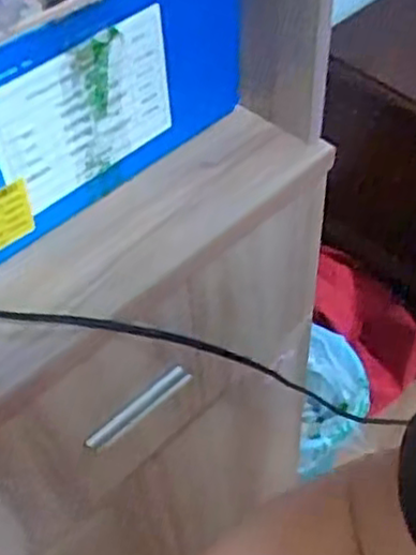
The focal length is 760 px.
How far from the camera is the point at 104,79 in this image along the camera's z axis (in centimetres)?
53.9

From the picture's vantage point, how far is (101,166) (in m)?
0.583

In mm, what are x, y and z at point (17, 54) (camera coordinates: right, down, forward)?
(-113, -132, 485)

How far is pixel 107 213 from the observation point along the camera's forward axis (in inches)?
22.86

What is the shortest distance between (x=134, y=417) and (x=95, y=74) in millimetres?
269

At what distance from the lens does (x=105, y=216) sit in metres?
0.579

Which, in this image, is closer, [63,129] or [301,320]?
[63,129]

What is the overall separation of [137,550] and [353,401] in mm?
519

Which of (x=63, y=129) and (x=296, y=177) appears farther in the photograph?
(x=296, y=177)

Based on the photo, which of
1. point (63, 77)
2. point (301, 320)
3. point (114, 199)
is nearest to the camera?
point (63, 77)

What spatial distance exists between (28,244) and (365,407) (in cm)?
79.2

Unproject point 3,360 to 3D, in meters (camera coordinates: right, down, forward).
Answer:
(-0.138, 0.058, 0.523)

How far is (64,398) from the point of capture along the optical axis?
22.15 inches

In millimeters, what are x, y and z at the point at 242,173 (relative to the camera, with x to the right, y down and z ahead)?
(29, -83, 627)

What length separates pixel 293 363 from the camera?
0.823 meters

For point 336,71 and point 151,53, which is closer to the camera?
point 151,53

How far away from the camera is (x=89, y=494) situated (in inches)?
25.87

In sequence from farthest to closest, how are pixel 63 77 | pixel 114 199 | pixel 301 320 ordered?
pixel 301 320 → pixel 114 199 → pixel 63 77

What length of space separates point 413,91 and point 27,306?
1268mm

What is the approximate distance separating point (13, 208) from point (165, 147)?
141mm

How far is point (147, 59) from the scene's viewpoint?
0.562m

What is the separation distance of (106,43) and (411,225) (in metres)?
1.053

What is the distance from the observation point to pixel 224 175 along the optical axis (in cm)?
62.5
